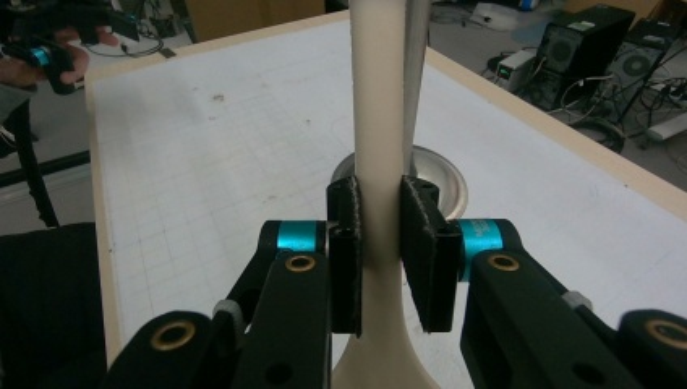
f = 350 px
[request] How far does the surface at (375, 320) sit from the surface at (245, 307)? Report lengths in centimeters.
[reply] That's roughly 5.4 centimetres.
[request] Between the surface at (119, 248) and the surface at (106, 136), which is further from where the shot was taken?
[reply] The surface at (106, 136) is deeper.
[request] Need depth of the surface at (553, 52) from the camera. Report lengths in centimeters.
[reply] The depth is 148.0 centimetres.
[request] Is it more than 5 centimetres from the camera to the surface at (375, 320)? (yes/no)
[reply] Yes
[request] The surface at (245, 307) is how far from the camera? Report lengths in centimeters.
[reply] Roughly 6.9 centimetres.
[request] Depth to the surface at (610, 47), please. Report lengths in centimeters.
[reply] 150.0 centimetres or so.
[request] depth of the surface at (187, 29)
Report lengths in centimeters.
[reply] 215.5 centimetres, roughly.
